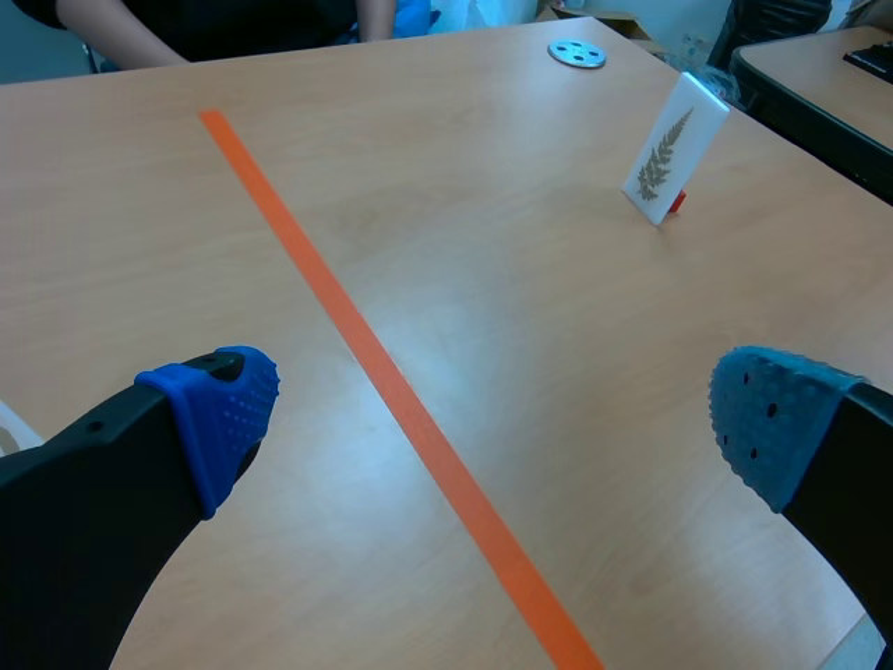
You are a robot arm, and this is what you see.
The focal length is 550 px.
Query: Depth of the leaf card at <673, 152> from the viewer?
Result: 439 millimeters.
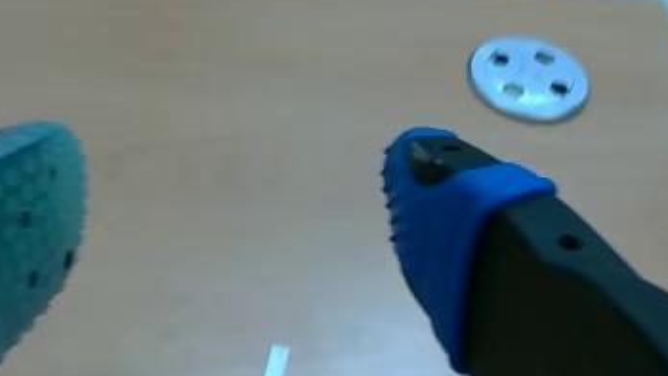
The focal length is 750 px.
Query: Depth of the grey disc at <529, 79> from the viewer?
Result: 466 millimeters.
